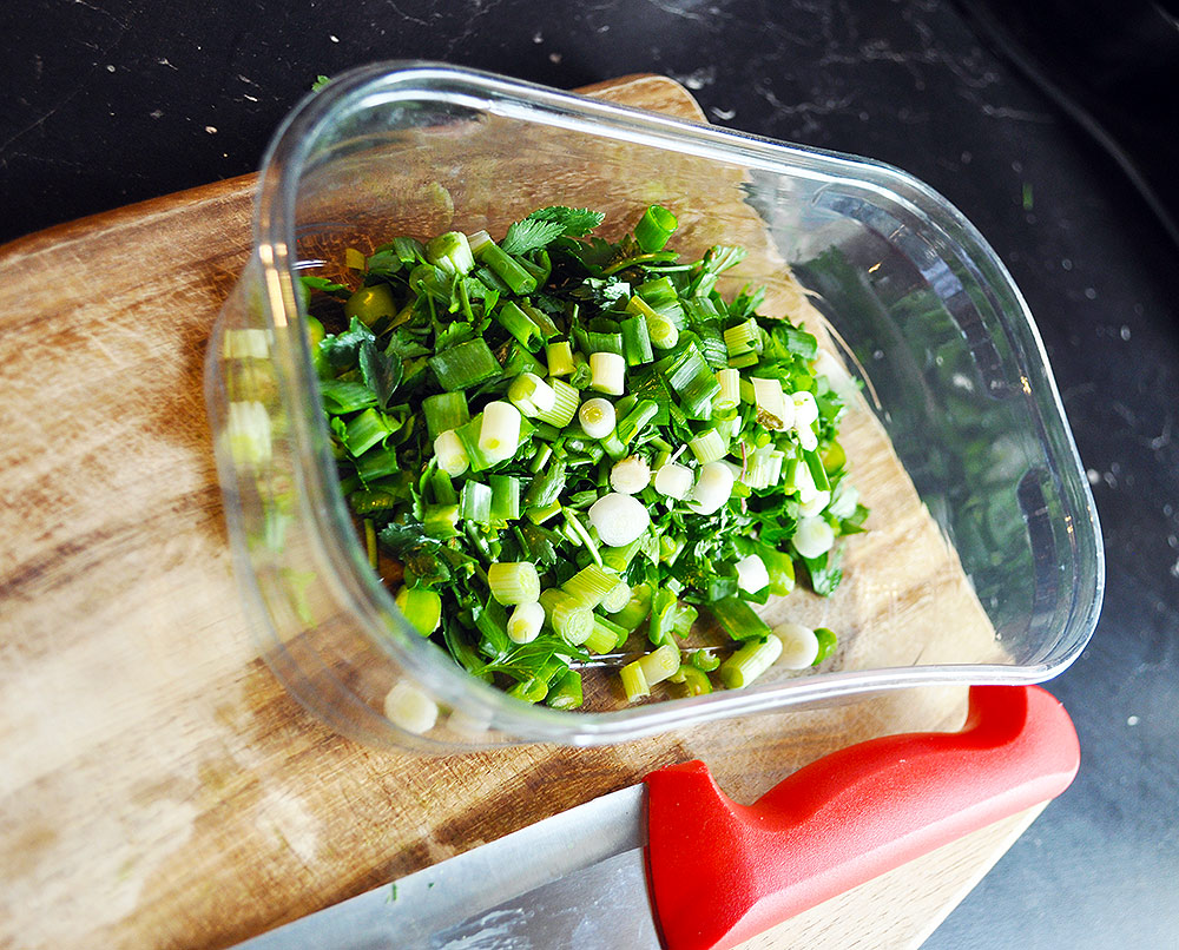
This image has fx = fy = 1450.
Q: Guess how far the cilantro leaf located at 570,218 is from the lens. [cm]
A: 34.9 cm
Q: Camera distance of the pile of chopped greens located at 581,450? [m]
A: 0.340 m
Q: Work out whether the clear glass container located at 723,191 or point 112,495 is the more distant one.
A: the clear glass container located at 723,191
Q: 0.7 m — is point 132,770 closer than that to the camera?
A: yes
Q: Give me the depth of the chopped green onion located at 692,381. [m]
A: 0.347 m
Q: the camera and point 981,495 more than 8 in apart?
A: yes
